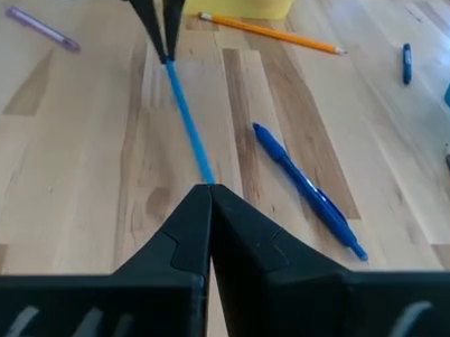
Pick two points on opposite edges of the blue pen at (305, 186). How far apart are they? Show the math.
Physical span ≈ 13.8 cm
Opposite edges: (253, 123), (366, 259)
Apparent span = √((366 - 253)² + (259 - 123)²) = 177 px
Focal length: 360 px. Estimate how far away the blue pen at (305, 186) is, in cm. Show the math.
Distance = focal length × physical span / apparent span = 360 × 13.8 / 177 = 28.1 cm
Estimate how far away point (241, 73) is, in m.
0.393
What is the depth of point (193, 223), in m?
0.078
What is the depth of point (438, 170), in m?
0.309
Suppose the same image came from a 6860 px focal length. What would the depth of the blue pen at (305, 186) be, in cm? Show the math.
Distance = focal length × physical span / apparent span = 6860 × 13.8 / 177 = 534.8 cm
